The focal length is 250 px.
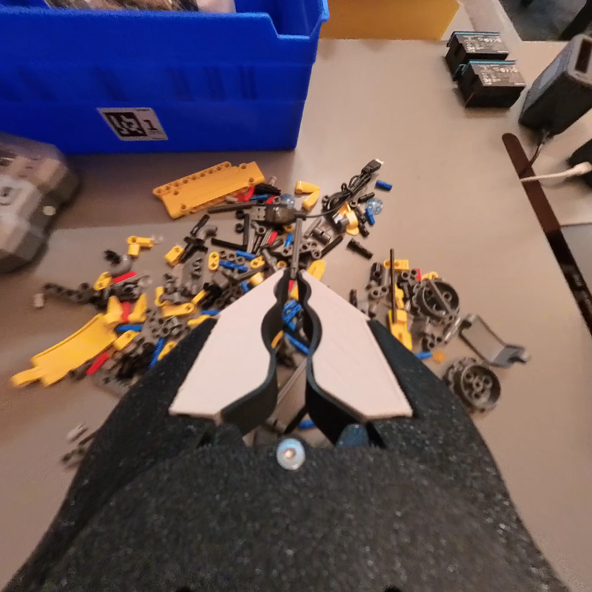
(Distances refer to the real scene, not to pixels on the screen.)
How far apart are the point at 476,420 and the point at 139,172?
0.348 metres

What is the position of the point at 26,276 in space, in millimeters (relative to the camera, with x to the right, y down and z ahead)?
(-209, -15, 193)

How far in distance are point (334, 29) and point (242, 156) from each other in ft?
0.869

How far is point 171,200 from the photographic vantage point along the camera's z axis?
8.35 inches

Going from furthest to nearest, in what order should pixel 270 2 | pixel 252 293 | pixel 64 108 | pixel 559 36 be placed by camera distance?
pixel 559 36 > pixel 270 2 > pixel 64 108 > pixel 252 293

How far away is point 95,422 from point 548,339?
0.352 m

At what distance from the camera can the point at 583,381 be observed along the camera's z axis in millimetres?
199

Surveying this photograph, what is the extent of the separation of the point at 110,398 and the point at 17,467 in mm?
63

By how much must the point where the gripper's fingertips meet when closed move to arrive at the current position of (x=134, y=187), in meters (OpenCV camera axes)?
(-0.144, -0.083, 0.069)

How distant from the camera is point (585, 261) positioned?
23.3cm

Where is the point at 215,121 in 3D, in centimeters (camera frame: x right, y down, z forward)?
(-6.7, -14.5, 20.7)

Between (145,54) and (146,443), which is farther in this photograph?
(145,54)

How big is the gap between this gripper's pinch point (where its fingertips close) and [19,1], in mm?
348

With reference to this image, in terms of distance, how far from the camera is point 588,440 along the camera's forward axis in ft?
0.610

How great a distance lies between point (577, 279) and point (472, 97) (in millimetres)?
216

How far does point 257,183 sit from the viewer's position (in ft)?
0.742

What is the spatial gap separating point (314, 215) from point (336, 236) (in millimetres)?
29

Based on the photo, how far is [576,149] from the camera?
0.274 m

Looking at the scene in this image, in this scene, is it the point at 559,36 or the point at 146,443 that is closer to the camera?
the point at 146,443

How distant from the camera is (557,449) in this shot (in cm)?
18.3

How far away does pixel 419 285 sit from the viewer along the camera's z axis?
204mm

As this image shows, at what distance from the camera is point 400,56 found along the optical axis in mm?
299

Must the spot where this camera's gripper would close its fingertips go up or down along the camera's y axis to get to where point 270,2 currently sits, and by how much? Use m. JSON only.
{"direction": "up", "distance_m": 0.312}

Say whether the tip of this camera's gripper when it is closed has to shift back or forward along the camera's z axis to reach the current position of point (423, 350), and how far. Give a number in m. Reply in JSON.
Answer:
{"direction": "forward", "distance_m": 0.044}

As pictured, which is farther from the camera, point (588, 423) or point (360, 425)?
point (588, 423)

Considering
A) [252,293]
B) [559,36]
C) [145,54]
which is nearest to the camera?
[252,293]

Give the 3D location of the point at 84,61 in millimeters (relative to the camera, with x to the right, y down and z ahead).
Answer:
(-133, -147, 156)
